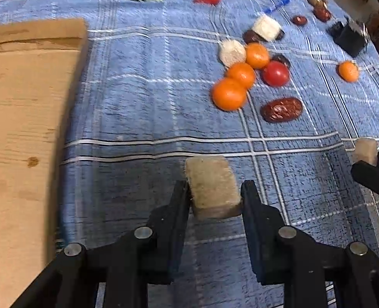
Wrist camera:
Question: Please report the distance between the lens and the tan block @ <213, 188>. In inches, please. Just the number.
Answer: 4.2

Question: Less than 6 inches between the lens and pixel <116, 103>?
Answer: No.

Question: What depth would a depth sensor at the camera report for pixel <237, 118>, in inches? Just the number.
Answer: 9.0

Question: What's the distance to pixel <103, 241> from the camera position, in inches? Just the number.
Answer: 6.2

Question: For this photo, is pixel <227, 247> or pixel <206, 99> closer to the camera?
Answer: pixel <227, 247>

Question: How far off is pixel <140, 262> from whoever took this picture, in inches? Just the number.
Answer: 2.8

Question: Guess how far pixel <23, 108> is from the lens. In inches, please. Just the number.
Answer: 7.3

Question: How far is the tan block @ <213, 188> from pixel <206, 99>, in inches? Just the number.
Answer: 5.6

